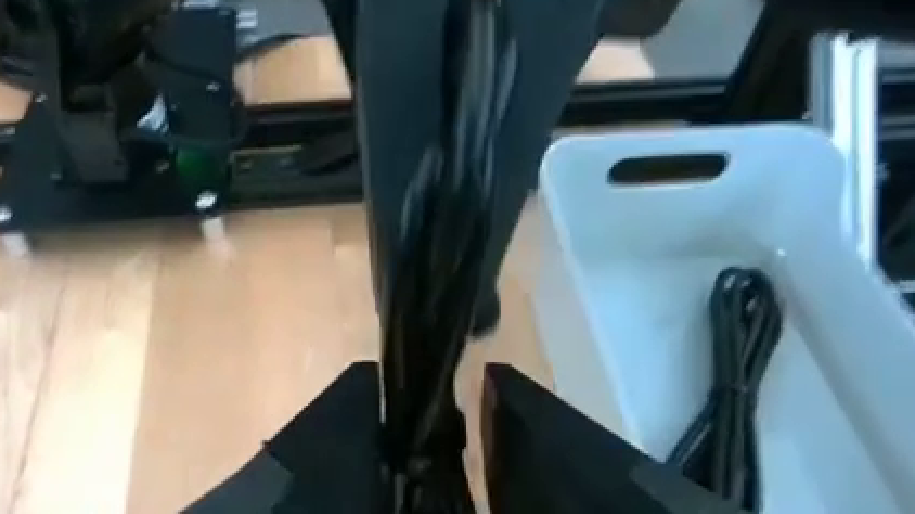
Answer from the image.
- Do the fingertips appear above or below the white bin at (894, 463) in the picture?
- The fingertips appear above the white bin at (894, 463) in the picture.
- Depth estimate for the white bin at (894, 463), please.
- The z-distance from the camera to the white bin is 28.2 cm.
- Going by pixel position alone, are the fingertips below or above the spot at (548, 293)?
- In the photo, the fingertips are below the spot at (548, 293).
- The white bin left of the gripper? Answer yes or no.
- no
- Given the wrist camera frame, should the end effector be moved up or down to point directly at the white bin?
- In my own camera frame, to point at the white bin I have to go down.
